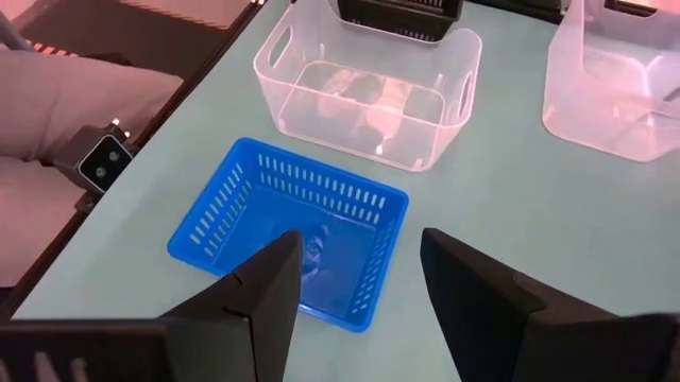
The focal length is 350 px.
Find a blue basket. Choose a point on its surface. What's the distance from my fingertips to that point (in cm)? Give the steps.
Where the fingertips would meet: pixel (372, 249), depth ≈ 10.9 cm
Blue basket: pixel (274, 192), depth ≈ 33.3 cm
Ahead = object depth − fingertip depth = 33.3 − 10.9 = 22.4 cm
Right of the fingertips ≈ -7.2 cm
Down from the fingertips ≈ -1.7 cm
Distance = √(ahead² + right² + down²) = √(22.4² + (-7.2)² + (-1.7)²) = 23.6 cm
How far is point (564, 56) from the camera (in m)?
0.38
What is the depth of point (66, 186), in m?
0.60
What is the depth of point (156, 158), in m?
0.35
